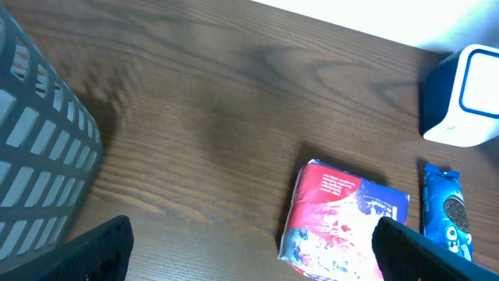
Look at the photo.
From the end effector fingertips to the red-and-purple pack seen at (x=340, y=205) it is 213 mm.
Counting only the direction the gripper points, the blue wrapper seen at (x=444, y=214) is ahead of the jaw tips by 181 mm.
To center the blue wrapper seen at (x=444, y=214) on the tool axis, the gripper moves 251 mm to the right and 156 mm down.
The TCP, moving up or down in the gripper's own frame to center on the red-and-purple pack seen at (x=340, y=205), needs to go 115 mm down.
